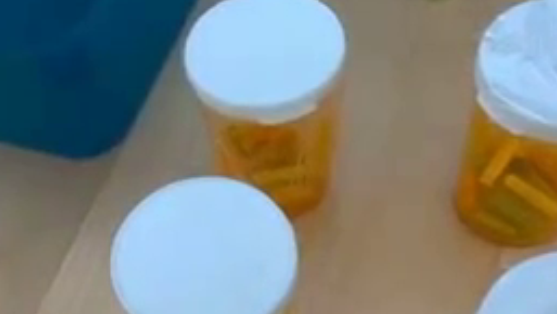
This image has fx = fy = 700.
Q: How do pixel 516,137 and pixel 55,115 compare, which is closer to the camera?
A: pixel 516,137
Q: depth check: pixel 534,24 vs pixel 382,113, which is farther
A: pixel 382,113
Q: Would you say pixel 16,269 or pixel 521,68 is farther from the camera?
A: pixel 16,269
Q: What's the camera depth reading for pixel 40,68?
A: 0.216 m
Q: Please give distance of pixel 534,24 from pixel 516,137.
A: 0.031 m
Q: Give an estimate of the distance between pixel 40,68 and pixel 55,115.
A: 0.029 m
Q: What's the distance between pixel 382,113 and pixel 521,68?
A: 0.087 m
